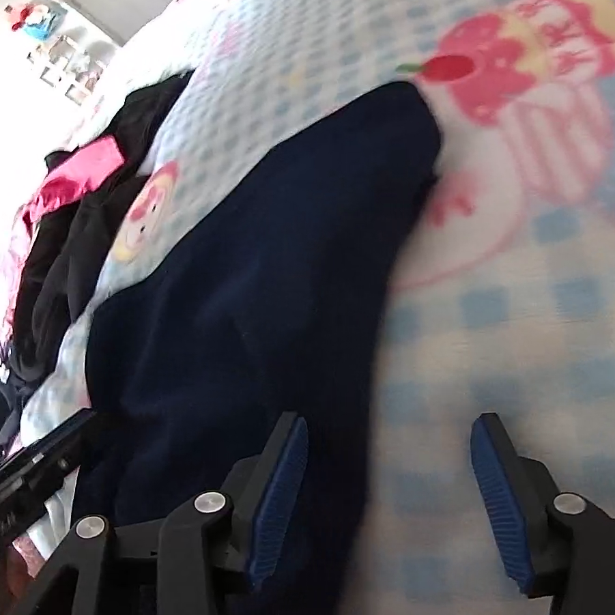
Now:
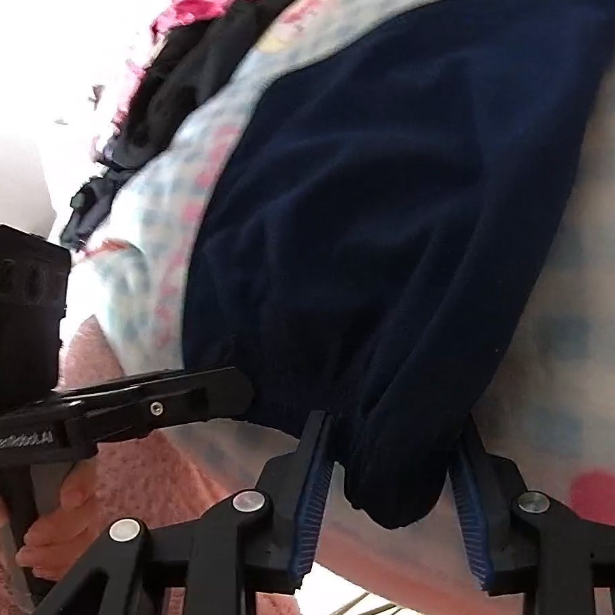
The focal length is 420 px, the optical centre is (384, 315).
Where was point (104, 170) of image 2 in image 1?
[7, 374]
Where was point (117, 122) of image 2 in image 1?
[10, 322]
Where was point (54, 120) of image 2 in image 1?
out of view
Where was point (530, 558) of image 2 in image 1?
on the gripper
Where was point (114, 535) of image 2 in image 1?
on the gripper
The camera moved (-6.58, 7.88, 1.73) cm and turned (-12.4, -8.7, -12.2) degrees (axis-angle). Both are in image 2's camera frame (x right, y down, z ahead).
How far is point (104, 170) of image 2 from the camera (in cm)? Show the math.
Same point in image 1: (7, 374)
Lens distortion: too large to triangulate
Depth by eye ≈ 44.6 cm
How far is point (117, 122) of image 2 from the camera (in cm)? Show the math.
Same point in image 1: (10, 322)
Lens distortion: too large to triangulate
Depth by eye ≈ 46.7 cm
